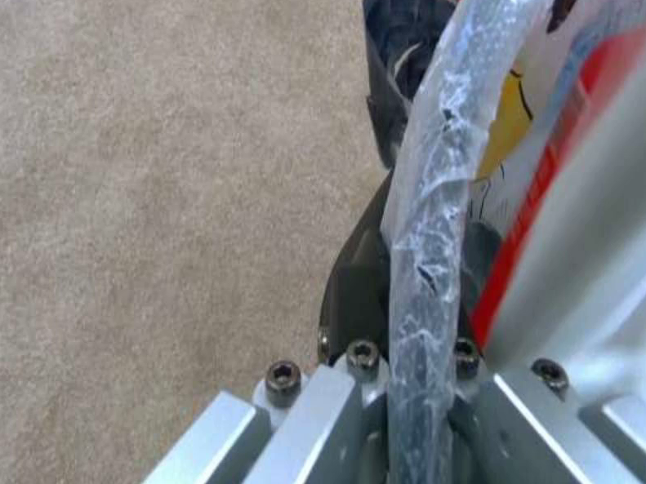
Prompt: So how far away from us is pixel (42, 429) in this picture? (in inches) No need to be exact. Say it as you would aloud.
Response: fifteen inches

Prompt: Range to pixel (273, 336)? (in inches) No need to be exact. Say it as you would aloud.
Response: seventeen inches

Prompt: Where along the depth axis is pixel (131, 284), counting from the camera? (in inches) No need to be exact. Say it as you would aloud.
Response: seventeen inches

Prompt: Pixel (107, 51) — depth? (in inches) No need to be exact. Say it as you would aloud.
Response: twenty-one inches

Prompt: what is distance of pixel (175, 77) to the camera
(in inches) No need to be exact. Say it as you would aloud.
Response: twenty-one inches

